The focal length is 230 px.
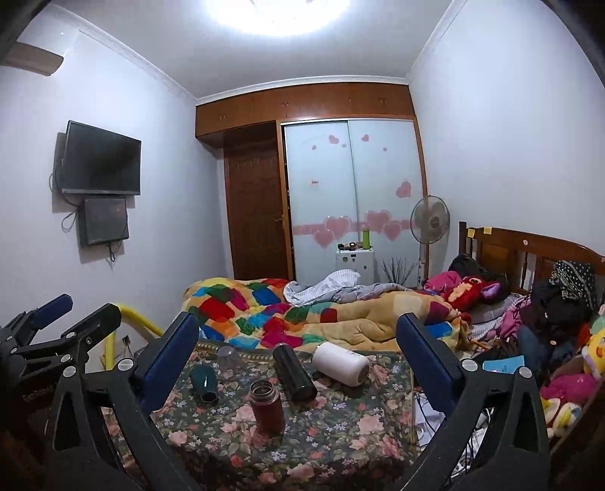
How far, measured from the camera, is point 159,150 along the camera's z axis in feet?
5.602

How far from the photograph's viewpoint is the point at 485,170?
3.529 feet

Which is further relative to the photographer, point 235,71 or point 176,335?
point 235,71

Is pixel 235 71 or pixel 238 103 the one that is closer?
pixel 235 71

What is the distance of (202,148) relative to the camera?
2547 mm

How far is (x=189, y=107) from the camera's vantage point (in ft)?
6.998

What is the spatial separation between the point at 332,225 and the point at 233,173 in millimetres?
1590

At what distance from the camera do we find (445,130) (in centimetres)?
148.1

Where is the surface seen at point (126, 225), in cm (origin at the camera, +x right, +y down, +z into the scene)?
(-114.3, -16.4, 127.7)

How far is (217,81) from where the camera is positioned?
1.900 m

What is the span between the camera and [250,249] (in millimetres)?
3131

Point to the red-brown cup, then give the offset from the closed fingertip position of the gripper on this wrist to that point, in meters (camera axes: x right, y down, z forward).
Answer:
(266, 406), offset (-0.051, 0.241, 0.217)

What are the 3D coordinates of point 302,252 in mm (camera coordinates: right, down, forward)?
(75, 24, 2451)

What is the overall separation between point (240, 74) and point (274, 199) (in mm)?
1627

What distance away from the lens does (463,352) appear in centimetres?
74.1

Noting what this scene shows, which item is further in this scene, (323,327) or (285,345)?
(323,327)

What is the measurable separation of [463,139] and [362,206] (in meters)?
1.230

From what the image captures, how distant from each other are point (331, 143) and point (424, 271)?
1.600m
